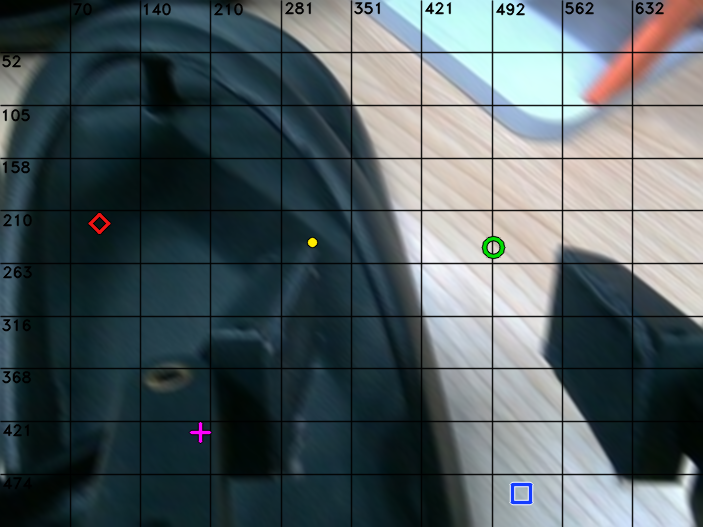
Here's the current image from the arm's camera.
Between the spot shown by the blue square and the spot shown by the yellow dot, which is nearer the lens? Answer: The nearer one is the spot shown by the blue square.
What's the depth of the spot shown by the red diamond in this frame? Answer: Close to 6.9in.
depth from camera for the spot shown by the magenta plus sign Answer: Close to 2.3in.
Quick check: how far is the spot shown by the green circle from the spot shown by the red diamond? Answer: About 5.4in, straight-line.
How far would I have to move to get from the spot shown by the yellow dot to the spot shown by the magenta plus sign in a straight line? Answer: Roughly 4.7in.
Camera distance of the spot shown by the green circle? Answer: I'd say 7.3in.
